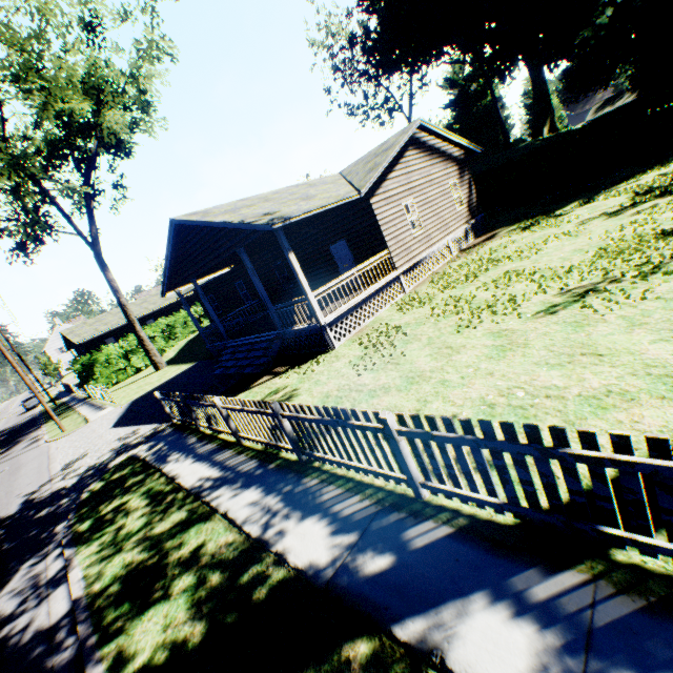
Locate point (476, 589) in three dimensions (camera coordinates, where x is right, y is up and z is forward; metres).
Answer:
(1.24, -2.24, 2.98)

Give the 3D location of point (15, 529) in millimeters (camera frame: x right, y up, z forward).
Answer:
(-8615, -5174, 9023)

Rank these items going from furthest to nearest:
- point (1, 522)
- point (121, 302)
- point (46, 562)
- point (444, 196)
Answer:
point (121, 302) > point (444, 196) > point (1, 522) > point (46, 562)

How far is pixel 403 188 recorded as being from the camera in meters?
15.3

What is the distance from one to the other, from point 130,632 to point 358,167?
17.8 metres

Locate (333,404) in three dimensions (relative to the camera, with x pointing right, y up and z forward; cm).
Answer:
(-6, -157, 780)

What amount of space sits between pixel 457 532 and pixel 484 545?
0.29m

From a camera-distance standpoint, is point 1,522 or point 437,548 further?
point 1,522

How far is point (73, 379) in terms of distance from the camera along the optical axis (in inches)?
2768

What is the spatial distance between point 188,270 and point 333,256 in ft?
22.6

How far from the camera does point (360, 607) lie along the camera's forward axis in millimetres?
3270

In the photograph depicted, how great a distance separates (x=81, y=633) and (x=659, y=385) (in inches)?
325

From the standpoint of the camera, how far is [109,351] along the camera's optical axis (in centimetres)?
2873

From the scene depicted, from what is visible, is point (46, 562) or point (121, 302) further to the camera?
point (121, 302)

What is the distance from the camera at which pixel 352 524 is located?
4.23 metres

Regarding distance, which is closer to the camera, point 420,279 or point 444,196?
point 420,279

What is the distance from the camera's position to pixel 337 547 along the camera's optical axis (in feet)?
13.2

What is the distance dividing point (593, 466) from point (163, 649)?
188 inches

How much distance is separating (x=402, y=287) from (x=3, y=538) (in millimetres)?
14946

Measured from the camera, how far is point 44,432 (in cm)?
2159

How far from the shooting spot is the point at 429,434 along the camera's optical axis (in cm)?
361

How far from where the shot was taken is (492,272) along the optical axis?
12039 millimetres

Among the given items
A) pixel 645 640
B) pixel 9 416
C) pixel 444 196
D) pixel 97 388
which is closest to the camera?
pixel 645 640
